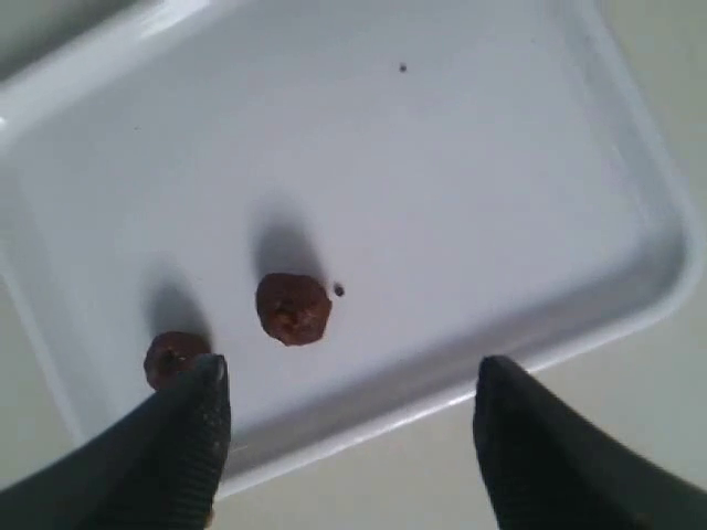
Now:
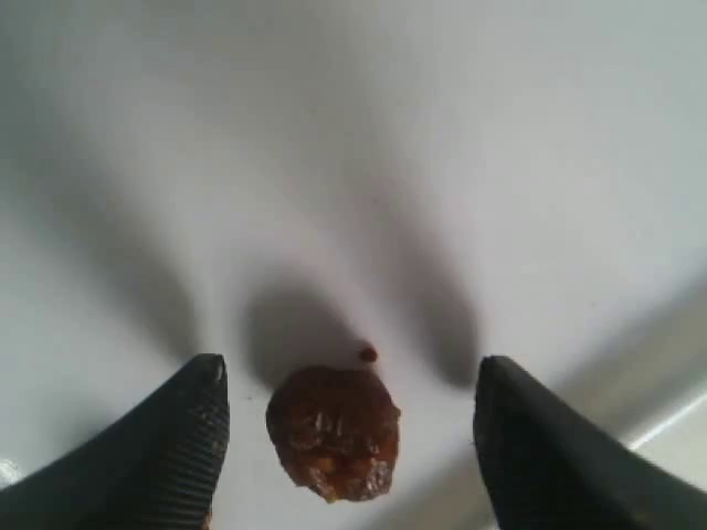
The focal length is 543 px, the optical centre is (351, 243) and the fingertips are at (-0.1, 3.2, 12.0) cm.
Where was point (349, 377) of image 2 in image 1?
[303, 277]
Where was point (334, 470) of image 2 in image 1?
[289, 323]
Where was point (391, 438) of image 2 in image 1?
[321, 303]
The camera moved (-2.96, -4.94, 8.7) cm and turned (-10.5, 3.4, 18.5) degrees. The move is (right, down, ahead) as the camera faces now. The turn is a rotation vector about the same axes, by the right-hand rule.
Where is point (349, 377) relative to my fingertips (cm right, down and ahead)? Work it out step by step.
Match in image 1: (303, 277)
Lens distortion: small
Without the rotation = (303, 277) rotated by (10.5, -3.4, -18.5) degrees = (268, 198)
Disparity in y = 198 - 377 = -179 px
Pixels from centre = 198 - 243 = -45 px
Depth = (focal length * move down - pixels from centre * move ahead) / disparity = (543 * (-4.94) - (-45) * 8.7) / (-179) = (-2682.42 - (-391.5)) / (-179) = -2290.92 / (-179) = 12.8 cm
Right of the camera = (x - centre x) * depth / focal length = (349 - 351) * 12.8 / 543 = 0.0 cm
Down from the camera = (y - centre y) * depth / focal length = (377 - 243) * 12.8 / 543 = 3.2 cm
From the fingertips = (right, down, depth) - fingertips = (0.0, 3.2, 12.8) - (-0.1, 3.2, 12.0) = (0.1, 0.0, 0.8) cm
If I closed now, would that point be between the fingertips? maybe
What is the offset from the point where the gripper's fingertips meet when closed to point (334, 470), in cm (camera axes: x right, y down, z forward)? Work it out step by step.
Match in image 1: (289, 323)
Lens distortion: small
Without the rotation = (289, 323) rotated by (10.5, -3.4, -18.5) degrees = (270, 245)
Disparity in y = 245 - 470 = -225 px
Pixels from centre = 245 - 243 = 2 px
Depth = (focal length * move down - pixels from centre * move ahead) / disparity = (543 * (-4.94) - 2 * 8.7) / (-225) = (-2682.42 - 17.4) / (-225) = -2699.82 / (-225) = 12.0 cm
Right of the camera = (x - centre x) * depth / focal length = (334 - 351) * 12.0 / 543 = -0.4 cm
Down from the camera = (y - centre y) * depth / focal length = (470 - 243) * 12.0 / 543 = 5.0 cm
From the fingertips = (right, down, depth) - fingertips = (-0.4, 5.0, 12.0) - (-0.1, 3.2, 12.0) = (-0.3, 1.8, 0.0) cm
If I closed now, would that point be between the fingertips? maybe
